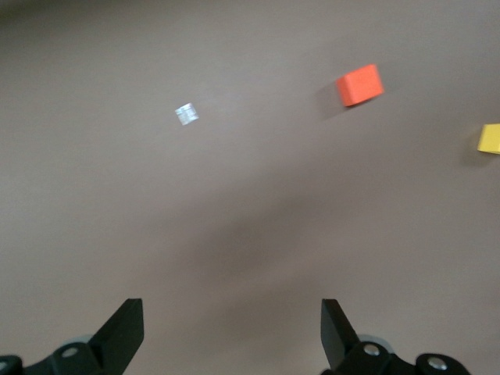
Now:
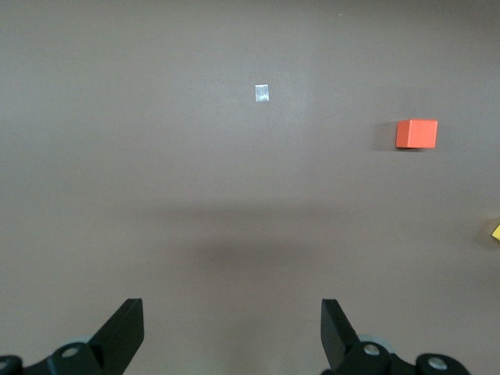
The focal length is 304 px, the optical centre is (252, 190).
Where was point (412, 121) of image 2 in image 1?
[348, 75]
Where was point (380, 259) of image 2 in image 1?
[379, 222]
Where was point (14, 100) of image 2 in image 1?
out of view
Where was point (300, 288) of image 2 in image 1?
[314, 284]
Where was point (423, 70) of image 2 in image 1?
[338, 18]
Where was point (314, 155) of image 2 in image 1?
[268, 151]
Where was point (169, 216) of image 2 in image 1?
[154, 272]
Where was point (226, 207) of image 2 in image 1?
[206, 239]
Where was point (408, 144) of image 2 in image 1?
[356, 99]
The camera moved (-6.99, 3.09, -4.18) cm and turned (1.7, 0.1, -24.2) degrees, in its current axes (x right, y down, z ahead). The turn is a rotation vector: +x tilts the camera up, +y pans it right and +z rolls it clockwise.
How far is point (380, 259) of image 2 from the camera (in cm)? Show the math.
Same point in image 1: (379, 222)
Lens distortion: small
Without the rotation = (379, 222) rotated by (-1.7, -0.1, 24.2) degrees = (353, 280)
Parallax in x = 353 - 380 = -27 px
Pixels from centre = 353 - 252 = 101 px
Depth = (focal length * move right - pixels from centre * move ahead) / parallax = (304 * (-6.99) - 101 * (-4.18)) / (-27) = (-2124.96 - (-422.18)) / (-27) = -1702.78 / (-27) = 63.1 cm
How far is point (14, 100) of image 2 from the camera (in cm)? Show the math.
Same point in image 1: out of view, so can't triangulate
Depth by eye: about 56.7 cm
